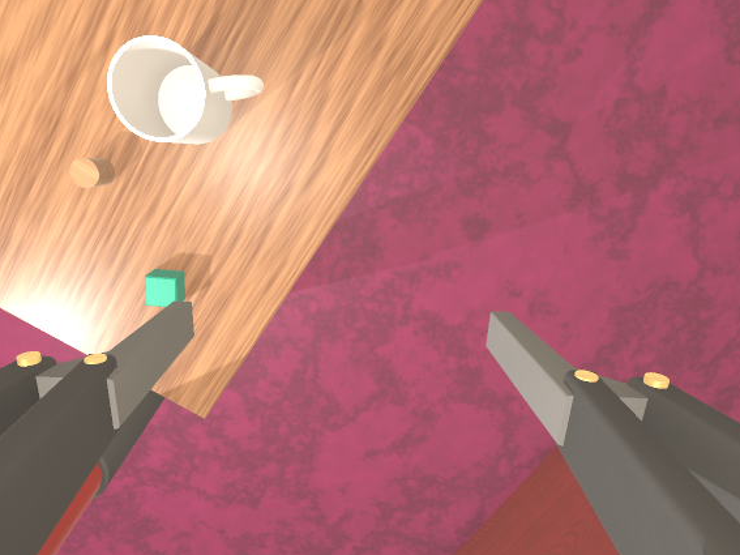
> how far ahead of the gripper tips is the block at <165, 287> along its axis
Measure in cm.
Roughly 27.9 cm.
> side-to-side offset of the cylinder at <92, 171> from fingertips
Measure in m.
Looks like 0.224 m left.
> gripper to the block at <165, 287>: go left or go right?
Left, that's it.
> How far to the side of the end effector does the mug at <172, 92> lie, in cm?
Estimate: 15.5 cm left.
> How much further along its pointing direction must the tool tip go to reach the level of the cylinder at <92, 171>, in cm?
27.5 cm in the pointing direction.
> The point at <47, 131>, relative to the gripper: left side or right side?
Left, no doubt.
